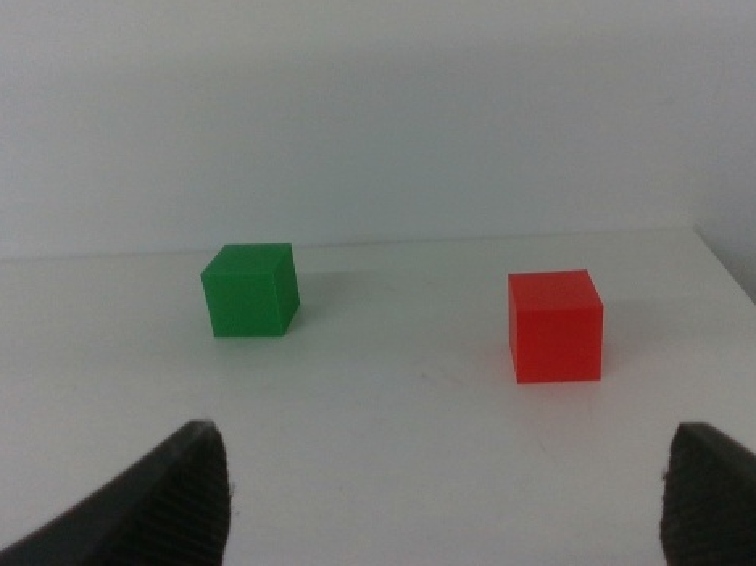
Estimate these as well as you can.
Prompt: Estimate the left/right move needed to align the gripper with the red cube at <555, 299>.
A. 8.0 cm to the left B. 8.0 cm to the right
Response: B. 8.0 cm to the right

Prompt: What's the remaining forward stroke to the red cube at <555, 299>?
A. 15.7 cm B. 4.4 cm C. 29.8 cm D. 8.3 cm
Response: C. 29.8 cm

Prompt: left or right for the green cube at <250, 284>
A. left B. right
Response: A. left

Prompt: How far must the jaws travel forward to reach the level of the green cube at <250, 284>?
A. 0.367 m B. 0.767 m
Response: A. 0.367 m

